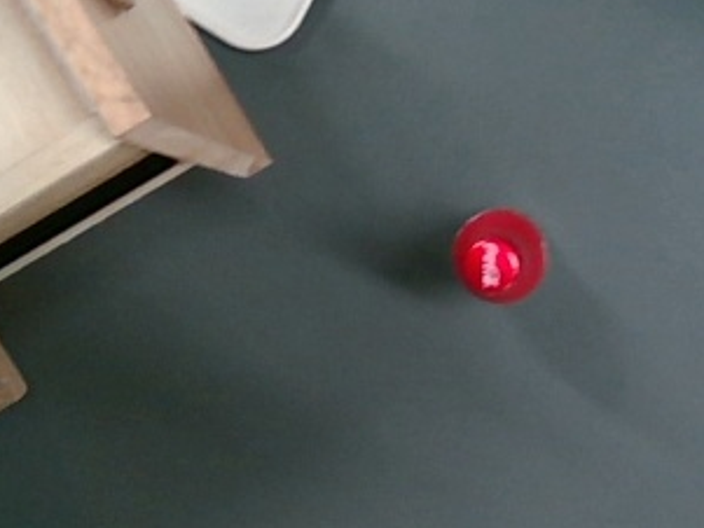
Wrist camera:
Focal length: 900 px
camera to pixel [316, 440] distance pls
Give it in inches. 25.1
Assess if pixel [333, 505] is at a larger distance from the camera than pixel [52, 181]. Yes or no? Yes
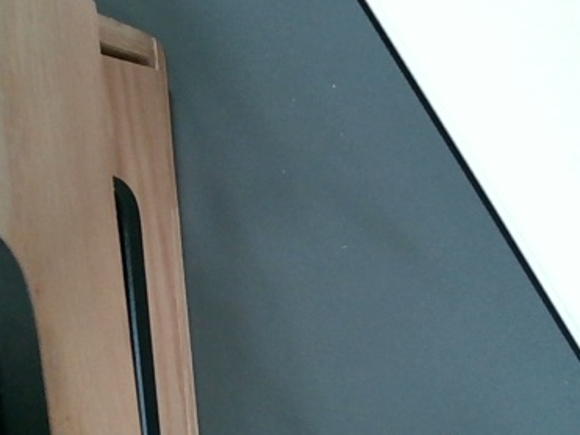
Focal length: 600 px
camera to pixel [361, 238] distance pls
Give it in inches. 14.4
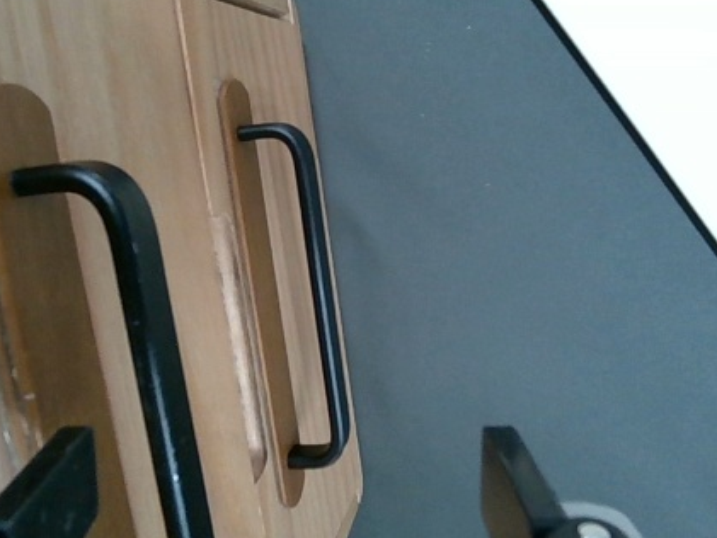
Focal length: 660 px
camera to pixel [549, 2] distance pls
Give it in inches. 14.4
